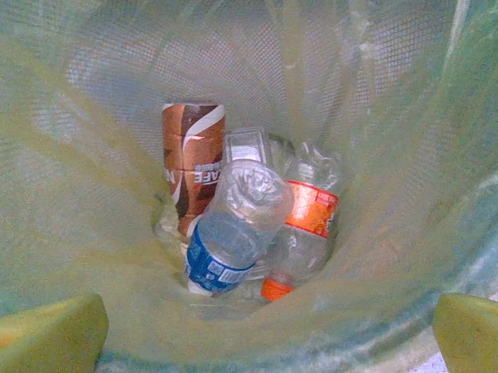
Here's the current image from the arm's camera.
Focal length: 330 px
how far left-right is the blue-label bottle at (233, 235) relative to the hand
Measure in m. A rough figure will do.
Probably 0.03 m to the left.
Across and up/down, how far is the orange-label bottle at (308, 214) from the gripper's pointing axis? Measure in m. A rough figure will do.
Go 0.04 m to the right and 0.09 m down.
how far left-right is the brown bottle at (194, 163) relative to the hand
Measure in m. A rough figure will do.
Probably 0.07 m to the left.
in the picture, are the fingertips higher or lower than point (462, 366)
The fingertips are higher in the picture.
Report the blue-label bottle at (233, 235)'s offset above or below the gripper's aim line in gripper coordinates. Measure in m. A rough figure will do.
The up/down offset of the blue-label bottle at (233, 235) from the tool axis, in the tool frame, is 0.10 m down.
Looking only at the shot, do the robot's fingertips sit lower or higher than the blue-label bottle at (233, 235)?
In the shot, the robot's fingertips appear lower than the blue-label bottle at (233, 235).
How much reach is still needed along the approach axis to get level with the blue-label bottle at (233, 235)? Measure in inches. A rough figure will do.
Roughly 7 in.
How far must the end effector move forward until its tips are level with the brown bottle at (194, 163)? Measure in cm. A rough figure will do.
Roughly 22 cm.
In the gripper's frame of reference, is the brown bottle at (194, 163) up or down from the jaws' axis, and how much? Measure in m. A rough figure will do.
The TCP, moving up or down in the end effector's frame to center on the brown bottle at (194, 163), needs to go 0.05 m down.
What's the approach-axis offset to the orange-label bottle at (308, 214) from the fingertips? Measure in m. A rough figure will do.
Approximately 0.20 m.
